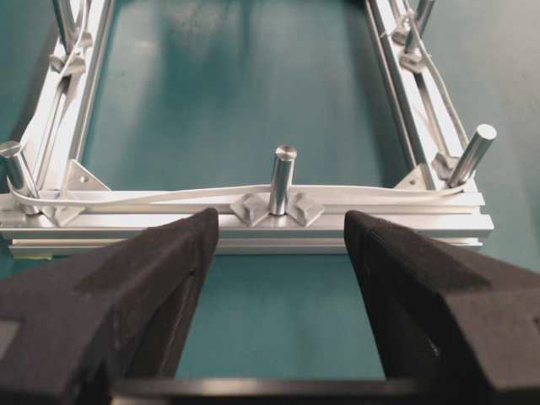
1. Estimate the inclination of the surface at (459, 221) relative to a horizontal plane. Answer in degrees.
10°
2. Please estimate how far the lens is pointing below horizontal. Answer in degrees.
52°
